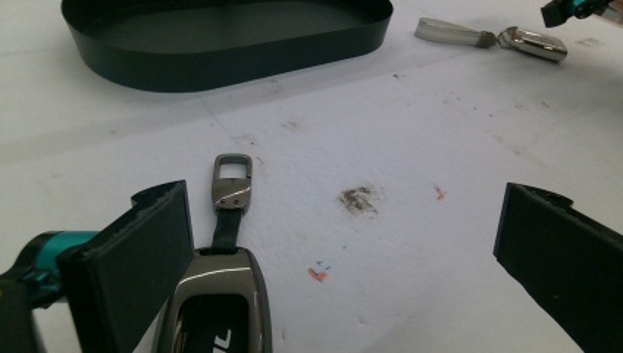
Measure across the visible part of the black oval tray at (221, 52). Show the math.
Real size ~ 25.5 cm
Edge pixels: (77, 46), (379, 46)
Size in the image = 379 - 77 = 302 px
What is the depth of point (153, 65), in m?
0.21
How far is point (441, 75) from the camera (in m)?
0.31
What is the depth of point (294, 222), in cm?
17.3
